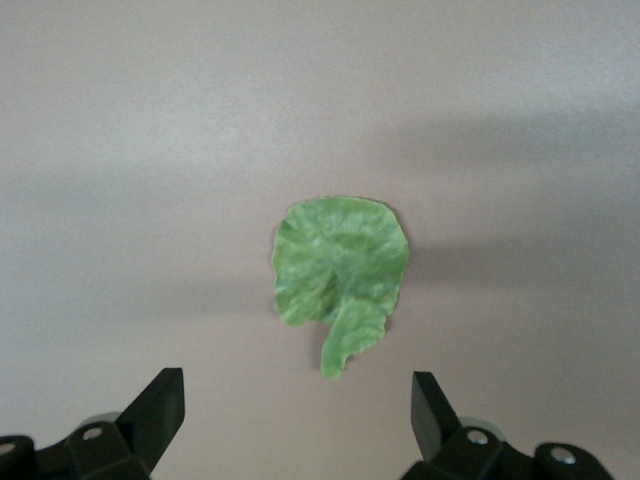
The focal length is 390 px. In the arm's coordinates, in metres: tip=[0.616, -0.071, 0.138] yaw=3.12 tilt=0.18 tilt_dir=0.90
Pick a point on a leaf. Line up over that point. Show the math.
Leaf: pixel (341, 252)
Spot straight below the gripper: (329, 282)
Gap right in the picture ≈ 0.009 m
Gap up in the picture ≈ 0.024 m
Picture right, in the arm's axes = (cos(yaw), sin(yaw)) = (cos(3.12), sin(3.12)) = (-1.000, 0.022)
Picture up, in the arm's axes = (-sin(yaw), cos(yaw)) = (-0.022, -1.000)
Move = gap right × picture right + gap up × picture up = 0.009 × (-1.000, 0.022) + 0.024 × (-0.022, -1.000) = (-0.010, -0.024) m
Goal = tip + move = (0.616, -0.071) + (-0.010, -0.024) = (0.606, -0.095) m
Length of the move = √((-0.010)² + (-0.024)²) = 0.026 m
Already lined up (within 0.02 m)? 0.026 ≥ 0.02, so no
